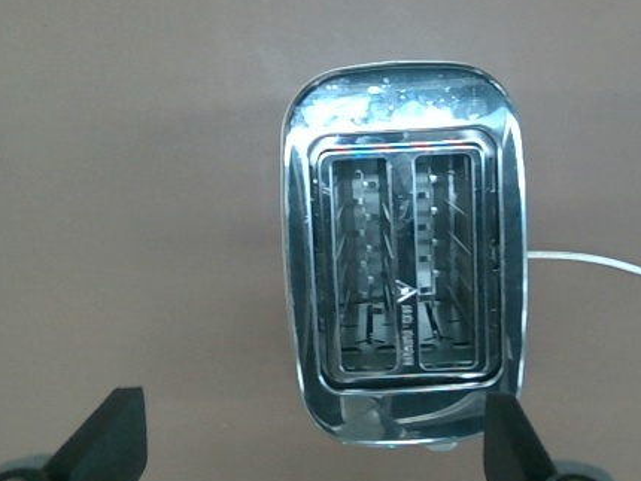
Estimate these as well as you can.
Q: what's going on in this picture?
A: a shiny two-slot appliance with a white cord sits on a plain brownish surface, seen from above between two dark gripper fingers.
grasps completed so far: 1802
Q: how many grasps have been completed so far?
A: 1802 grasps have been completed so far.
Q: For a two-finger grasp, how wide is the toaster located at column 400, row 261, in meters? Answer in JSON.
A: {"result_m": 0.154}
Q: Can you estimate how long the toaster located at column 400, row 261 is, in meters? Answer in JSON.
A: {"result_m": 0.246}
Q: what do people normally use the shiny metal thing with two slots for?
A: toasting slices of bread
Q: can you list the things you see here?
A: there's a silver toaster, a white cord and two black gripper fingers on a brownish surface.
